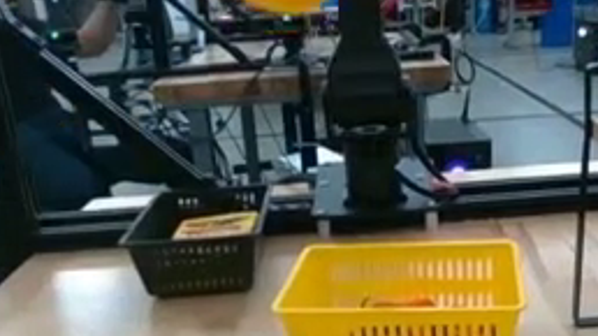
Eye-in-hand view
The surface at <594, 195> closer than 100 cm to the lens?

Yes

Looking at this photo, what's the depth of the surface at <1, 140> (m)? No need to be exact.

0.76 m

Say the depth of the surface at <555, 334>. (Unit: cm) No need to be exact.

49 cm

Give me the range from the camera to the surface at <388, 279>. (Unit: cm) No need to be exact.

51 cm

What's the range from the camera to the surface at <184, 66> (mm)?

2216 mm

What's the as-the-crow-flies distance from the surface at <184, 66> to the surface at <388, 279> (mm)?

1785 mm

